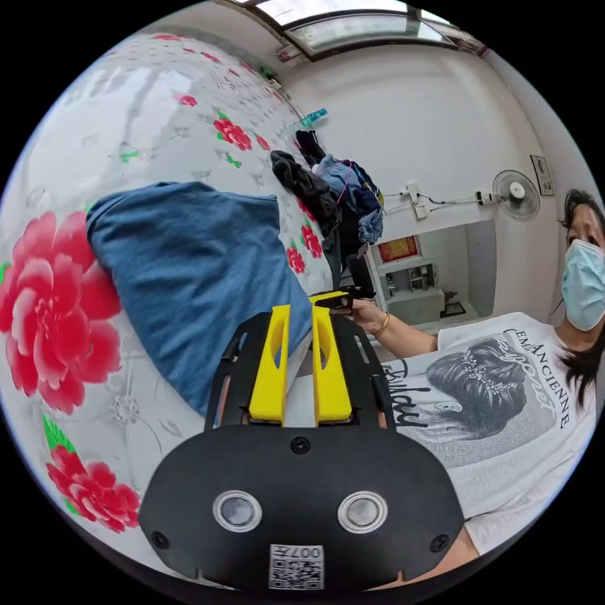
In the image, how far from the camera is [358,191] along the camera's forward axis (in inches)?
32.54

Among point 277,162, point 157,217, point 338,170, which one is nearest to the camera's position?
point 157,217

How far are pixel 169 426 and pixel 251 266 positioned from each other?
238 mm

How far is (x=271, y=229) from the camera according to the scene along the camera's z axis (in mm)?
284

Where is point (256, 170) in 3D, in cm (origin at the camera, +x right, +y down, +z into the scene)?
(-13.7, -39.0, 40.0)

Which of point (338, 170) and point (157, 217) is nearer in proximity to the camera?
point (157, 217)

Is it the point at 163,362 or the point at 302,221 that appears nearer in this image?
the point at 163,362

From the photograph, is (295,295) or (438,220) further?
(438,220)

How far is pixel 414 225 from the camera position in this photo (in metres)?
1.369

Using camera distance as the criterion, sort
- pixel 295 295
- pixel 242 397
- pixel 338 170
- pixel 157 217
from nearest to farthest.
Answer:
pixel 242 397 < pixel 157 217 < pixel 295 295 < pixel 338 170

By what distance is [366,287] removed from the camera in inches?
14.99

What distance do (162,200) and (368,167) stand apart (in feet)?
5.582

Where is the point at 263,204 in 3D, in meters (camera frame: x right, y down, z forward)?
(-0.065, -0.162, 0.244)

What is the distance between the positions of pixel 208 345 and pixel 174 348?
3.9 centimetres

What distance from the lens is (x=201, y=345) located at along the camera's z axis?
17.3 cm

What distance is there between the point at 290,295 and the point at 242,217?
147 millimetres

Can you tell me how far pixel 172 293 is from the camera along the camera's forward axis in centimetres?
15.2

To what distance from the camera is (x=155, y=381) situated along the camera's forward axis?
152 mm

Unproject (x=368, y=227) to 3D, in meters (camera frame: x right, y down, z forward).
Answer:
(0.368, -0.466, 0.923)

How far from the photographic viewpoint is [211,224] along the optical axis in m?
0.183

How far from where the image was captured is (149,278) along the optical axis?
129mm

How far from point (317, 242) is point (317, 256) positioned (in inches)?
2.75

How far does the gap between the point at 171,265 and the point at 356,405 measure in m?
0.199
